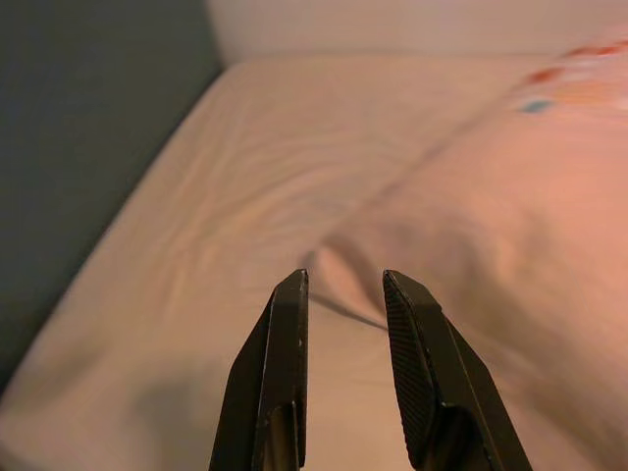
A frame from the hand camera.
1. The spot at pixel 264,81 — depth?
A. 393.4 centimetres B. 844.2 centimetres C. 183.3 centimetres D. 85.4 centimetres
D.
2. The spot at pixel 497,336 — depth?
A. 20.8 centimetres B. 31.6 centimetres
B.
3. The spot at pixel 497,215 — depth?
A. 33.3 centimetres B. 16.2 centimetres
A.
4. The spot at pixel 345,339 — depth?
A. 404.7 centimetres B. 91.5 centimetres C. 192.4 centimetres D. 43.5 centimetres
D.
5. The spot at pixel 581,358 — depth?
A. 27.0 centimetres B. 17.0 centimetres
A.
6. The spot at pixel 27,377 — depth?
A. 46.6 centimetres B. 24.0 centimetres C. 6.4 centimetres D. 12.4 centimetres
A.
